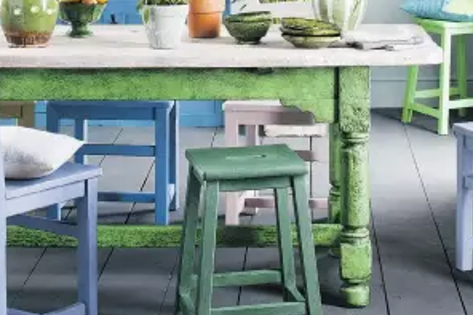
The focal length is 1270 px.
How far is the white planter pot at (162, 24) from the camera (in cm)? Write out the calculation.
Edge pixels: (140, 12), (188, 12)
Physical size ≈ 13.6 cm
Size in pixels = 188 - 140 = 48 px
Depth = focal length × physical size / size in pixels = 1270 × 13.6 / 48 = 359.8 cm
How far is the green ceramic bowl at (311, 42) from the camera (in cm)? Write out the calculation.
Edge pixels: (282, 38), (340, 39)
Physical size ≈ 16.7 cm
Size in pixels = √((340 - 282)² + (39 - 38)²) = 58 px
Depth = focal length × physical size / size in pixels = 1270 × 16.7 / 58 = 365.7 cm
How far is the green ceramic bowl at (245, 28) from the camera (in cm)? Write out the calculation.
Edge pixels: (223, 20), (272, 20)
Physical size ≈ 14.6 cm
Size in pixels = 272 - 223 = 49 px
Depth = focal length × physical size / size in pixels = 1270 × 14.6 / 49 = 378.4 cm
